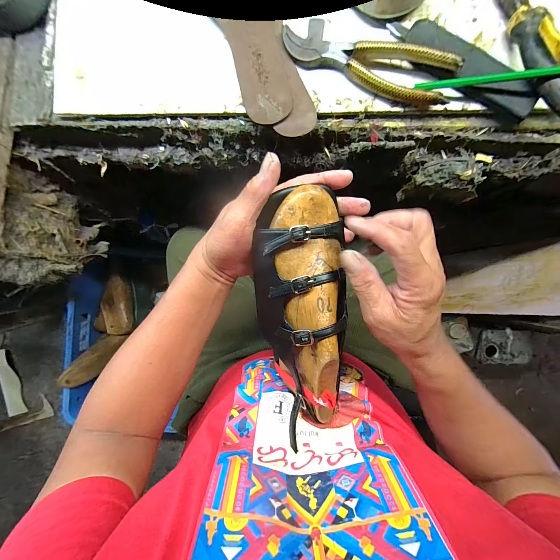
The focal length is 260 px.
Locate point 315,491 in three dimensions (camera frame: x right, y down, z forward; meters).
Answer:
(0.029, 0.177, 0.214)

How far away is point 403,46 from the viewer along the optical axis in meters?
0.273

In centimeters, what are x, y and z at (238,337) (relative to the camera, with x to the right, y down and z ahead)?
(-7.4, 10.4, 46.2)

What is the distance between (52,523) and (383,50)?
1.714 ft

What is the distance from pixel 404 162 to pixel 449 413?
0.308 meters

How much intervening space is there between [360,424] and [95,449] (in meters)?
0.261

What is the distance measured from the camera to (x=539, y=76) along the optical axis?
0.273 meters

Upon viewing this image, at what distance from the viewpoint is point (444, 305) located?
767 mm

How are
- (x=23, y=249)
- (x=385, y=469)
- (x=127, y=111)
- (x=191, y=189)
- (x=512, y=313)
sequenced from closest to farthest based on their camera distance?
(x=385, y=469) → (x=127, y=111) → (x=23, y=249) → (x=191, y=189) → (x=512, y=313)

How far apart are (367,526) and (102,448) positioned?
0.780 ft

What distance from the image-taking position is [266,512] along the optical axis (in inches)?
7.40

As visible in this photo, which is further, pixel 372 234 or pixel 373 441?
pixel 373 441

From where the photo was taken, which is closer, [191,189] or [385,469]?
[385,469]

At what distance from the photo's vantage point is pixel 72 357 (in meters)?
0.743

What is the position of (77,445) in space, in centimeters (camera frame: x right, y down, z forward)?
(-19.9, 16.2, 25.1)

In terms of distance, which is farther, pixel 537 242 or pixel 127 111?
pixel 537 242

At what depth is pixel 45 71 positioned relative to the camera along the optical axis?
29.7cm

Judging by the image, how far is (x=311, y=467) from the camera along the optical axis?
0.238 m

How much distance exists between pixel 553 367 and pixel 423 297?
1288 millimetres

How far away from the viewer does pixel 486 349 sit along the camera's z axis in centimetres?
76.3

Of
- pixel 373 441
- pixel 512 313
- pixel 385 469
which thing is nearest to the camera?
pixel 385 469

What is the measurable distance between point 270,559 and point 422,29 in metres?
0.507

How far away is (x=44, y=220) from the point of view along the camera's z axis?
366 millimetres
